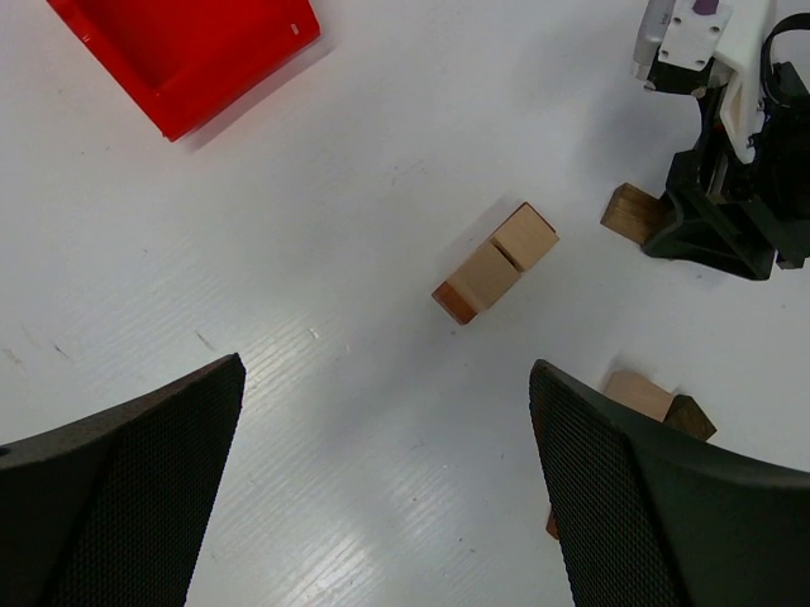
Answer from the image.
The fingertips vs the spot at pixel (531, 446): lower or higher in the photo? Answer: higher
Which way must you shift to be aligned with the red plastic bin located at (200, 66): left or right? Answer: left
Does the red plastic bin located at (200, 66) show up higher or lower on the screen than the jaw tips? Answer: higher
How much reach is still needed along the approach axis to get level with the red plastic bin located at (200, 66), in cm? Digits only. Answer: 21.2
